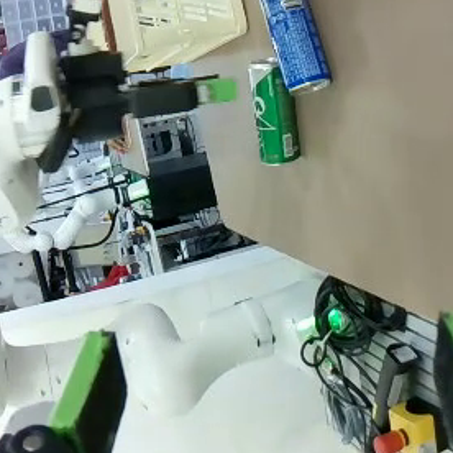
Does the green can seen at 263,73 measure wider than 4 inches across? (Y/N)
N
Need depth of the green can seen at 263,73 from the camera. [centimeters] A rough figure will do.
roughly 72 centimeters
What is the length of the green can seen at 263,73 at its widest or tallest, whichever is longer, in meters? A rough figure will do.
roughly 0.13 meters
